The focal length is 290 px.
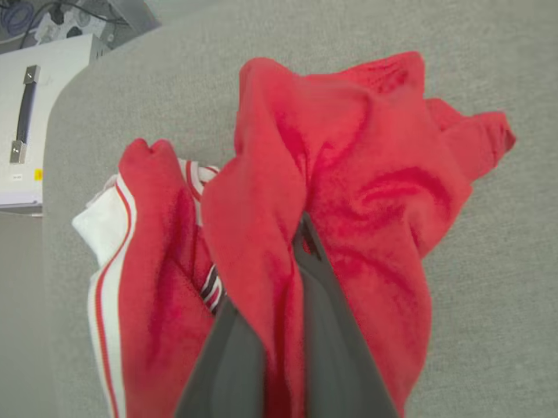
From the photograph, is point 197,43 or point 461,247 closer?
point 461,247

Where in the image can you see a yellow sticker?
[38, 175]

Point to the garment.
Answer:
[367, 175]

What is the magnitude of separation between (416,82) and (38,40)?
100.6 centimetres

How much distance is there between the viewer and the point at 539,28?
0.604 ft

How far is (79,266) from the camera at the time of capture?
228mm

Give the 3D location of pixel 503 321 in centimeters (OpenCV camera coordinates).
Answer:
(12.9, 6.5, 16.3)

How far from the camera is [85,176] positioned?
24.0 centimetres

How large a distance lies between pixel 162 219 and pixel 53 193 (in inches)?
6.97

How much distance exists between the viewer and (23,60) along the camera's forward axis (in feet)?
1.73

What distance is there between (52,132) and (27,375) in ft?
2.38

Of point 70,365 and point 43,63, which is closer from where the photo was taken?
point 70,365

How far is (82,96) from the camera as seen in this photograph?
0.26m

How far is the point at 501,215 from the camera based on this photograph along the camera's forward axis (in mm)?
169

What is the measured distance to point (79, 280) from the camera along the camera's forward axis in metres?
0.23

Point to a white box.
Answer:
(13, 122)

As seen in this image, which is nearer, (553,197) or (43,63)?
(553,197)

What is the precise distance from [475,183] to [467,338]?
3.64 inches

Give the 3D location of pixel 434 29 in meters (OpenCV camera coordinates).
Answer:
(0.112, -0.129, 0.197)

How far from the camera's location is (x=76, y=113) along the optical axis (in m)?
0.26
